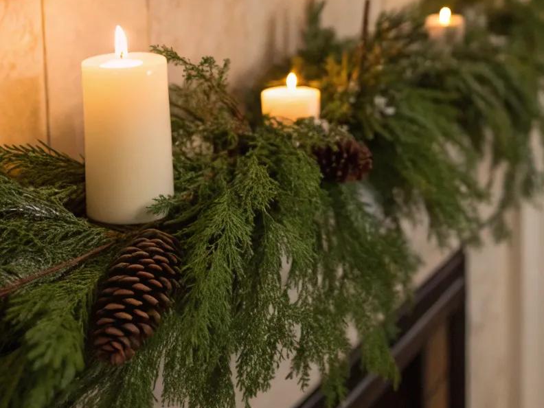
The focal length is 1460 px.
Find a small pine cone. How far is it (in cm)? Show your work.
Pixel: (135, 295)
Edges: (104, 361), (165, 231)
Size in the image = √((165 - 104)² + (361 - 231)²) = 144 px
Actual size ≈ 10.9 cm
Depth = focal length · actual size / size in the image = 1460 · 10.9 / 144 = 110.5 cm
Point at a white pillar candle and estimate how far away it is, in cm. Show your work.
Pixel: (126, 134)
Edges: (121, 28), (126, 222)
Size in the image = √((126 - 121)² + (222 - 28)²) = 194 px
Actual size ≈ 16.1 cm
Depth = focal length · actual size / size in the image = 1460 · 16.1 / 194 = 121.2 cm
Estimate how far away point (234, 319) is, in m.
1.19
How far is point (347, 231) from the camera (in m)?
1.37
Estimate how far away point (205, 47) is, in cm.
149.0
